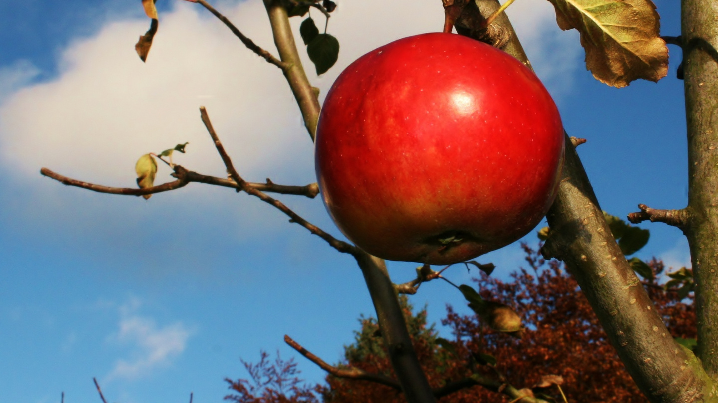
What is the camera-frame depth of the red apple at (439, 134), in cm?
53.6
